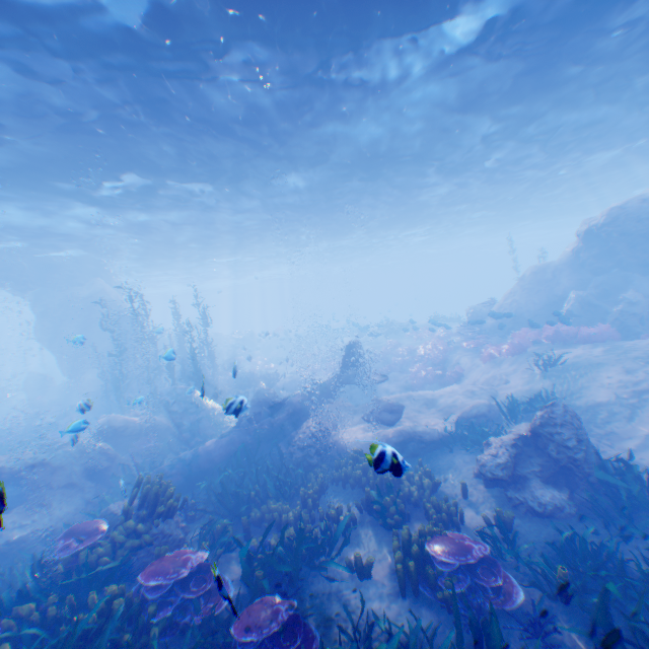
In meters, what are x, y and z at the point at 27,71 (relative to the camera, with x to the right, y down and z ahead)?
(-7.78, -6.64, 8.52)

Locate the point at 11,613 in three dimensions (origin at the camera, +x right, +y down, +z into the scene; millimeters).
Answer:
(-5622, 5185, 5832)

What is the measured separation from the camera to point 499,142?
17.0 m

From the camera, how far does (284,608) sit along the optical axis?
5277mm

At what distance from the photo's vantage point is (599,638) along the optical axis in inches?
178

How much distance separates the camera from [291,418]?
1362cm

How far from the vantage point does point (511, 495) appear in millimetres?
8016

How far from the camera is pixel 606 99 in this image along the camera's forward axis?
14.2m

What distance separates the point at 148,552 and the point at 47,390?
29.4 metres

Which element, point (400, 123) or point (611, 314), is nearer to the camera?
point (400, 123)

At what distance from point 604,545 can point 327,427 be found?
8.21 meters

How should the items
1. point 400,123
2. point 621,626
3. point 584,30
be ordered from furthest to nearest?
1. point 400,123
2. point 584,30
3. point 621,626

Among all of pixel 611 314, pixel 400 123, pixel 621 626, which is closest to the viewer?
pixel 621 626

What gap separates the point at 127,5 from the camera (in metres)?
7.18

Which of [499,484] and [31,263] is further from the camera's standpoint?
[31,263]

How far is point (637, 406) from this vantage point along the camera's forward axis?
10094 mm

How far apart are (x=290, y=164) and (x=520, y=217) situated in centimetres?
3437

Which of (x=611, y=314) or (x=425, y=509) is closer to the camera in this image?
(x=425, y=509)

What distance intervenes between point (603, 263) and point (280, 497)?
70.5ft

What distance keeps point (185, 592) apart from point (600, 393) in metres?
13.3

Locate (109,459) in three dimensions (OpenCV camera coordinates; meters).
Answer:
(-8.26, 5.19, 12.45)

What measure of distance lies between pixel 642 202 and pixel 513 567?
18936 mm

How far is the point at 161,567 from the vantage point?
5.83 m
